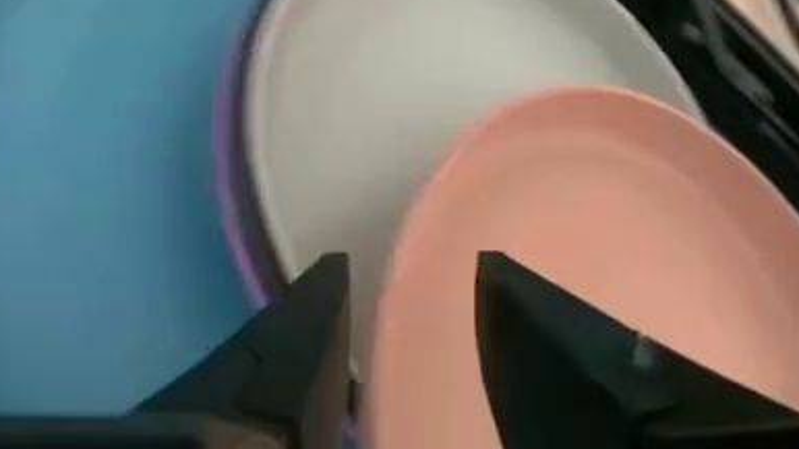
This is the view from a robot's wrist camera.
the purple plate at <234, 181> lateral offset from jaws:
4 cm left
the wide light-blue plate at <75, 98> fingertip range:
11 cm
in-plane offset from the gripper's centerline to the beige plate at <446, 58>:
2 cm right, 1 cm up
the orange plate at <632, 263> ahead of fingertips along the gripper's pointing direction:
8 cm
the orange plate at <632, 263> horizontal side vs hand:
right
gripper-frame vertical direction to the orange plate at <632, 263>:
down
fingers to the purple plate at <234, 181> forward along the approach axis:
5 cm
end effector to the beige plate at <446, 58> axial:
12 cm
